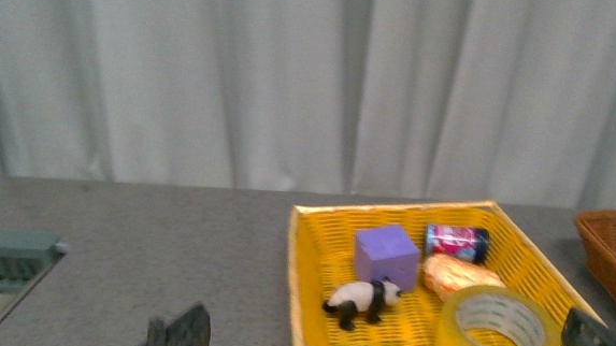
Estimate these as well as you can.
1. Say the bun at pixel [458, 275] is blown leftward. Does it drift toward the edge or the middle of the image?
the middle
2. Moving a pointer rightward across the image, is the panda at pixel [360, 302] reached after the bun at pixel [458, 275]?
no
